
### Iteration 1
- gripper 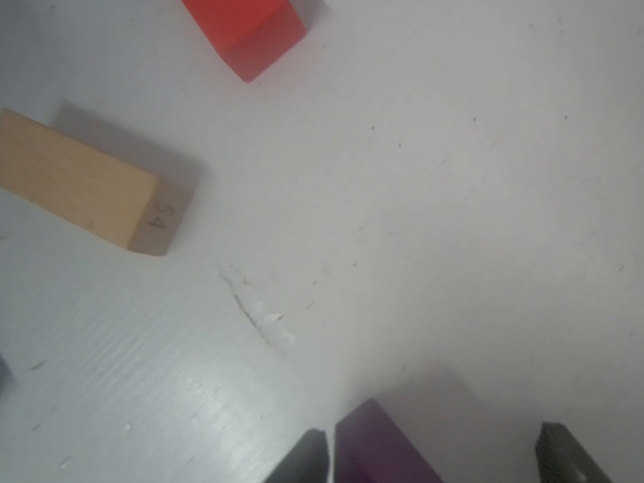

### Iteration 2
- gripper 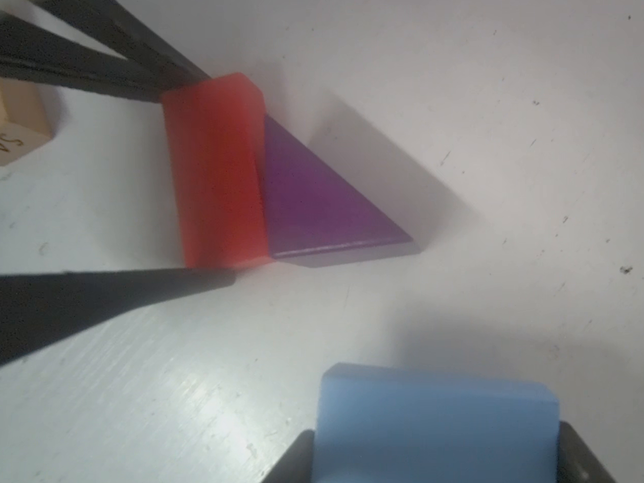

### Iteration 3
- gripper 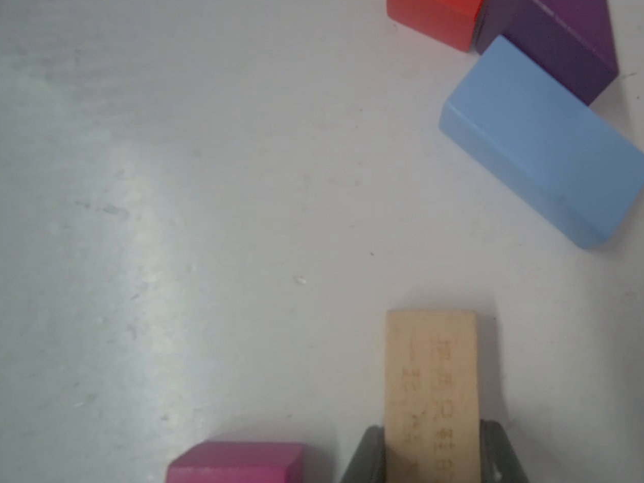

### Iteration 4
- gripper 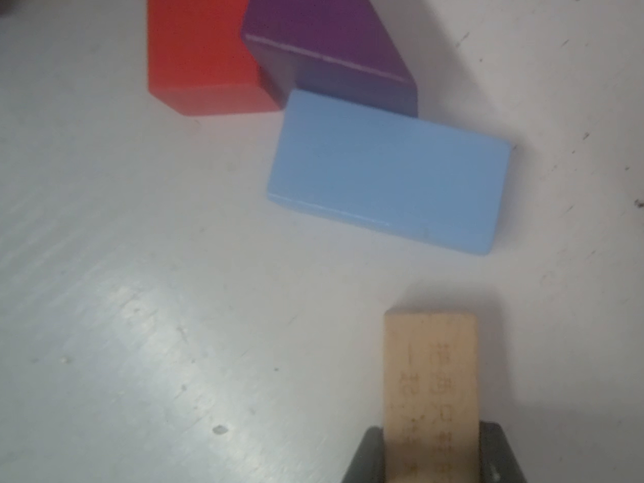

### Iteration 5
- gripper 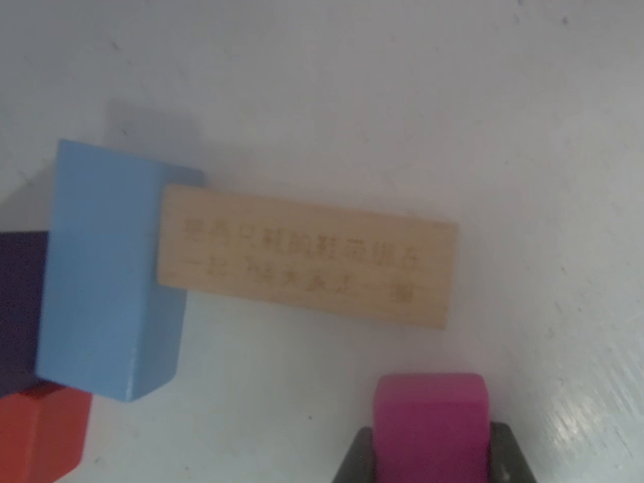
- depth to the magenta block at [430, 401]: 7.6 cm
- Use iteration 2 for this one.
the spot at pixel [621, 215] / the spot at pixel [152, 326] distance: 16.8 cm
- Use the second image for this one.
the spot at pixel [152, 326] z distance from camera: 13.7 cm
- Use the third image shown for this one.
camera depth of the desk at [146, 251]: 11.2 cm
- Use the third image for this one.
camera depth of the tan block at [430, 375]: 7.9 cm
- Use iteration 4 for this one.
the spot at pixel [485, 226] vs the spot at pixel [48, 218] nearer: The spot at pixel [485, 226]
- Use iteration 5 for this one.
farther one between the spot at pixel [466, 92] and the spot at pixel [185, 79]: The spot at pixel [185, 79]
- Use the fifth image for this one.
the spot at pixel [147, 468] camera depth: 12.0 cm
